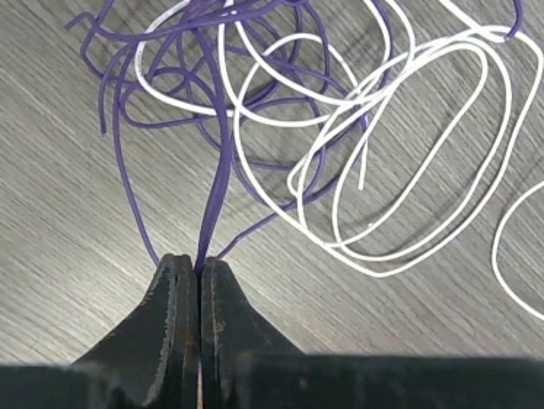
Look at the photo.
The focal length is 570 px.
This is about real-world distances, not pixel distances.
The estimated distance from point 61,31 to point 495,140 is 0.19 m.
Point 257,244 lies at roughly 0.25 m from the camera.
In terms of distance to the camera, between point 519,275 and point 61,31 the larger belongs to point 519,275.
